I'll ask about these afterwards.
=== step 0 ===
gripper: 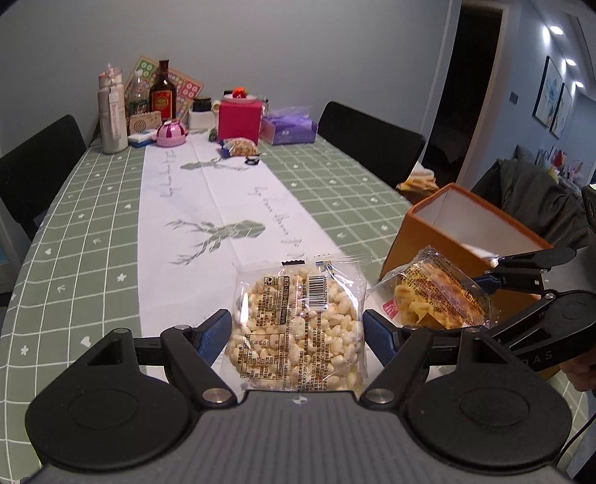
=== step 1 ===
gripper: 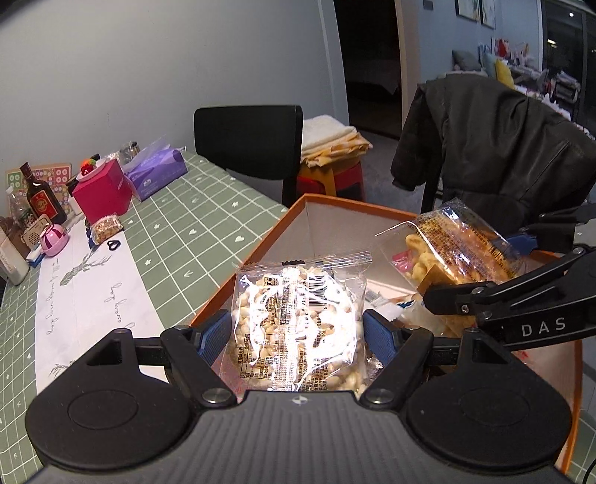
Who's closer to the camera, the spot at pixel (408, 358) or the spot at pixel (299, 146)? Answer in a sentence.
The spot at pixel (408, 358) is closest.

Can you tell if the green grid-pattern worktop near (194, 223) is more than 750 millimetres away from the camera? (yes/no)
No.

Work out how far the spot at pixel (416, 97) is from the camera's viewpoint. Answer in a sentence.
I'd estimate 603 millimetres.

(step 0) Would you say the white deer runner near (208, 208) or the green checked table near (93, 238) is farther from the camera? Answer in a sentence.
That would be the white deer runner.

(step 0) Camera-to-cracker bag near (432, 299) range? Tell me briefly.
Approximately 188 millimetres.

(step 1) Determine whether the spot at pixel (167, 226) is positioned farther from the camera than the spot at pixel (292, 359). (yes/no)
Yes.

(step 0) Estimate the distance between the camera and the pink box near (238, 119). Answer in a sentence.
It's roughly 688 millimetres from the lens.

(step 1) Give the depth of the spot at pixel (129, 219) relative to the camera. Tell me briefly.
566 millimetres or so.

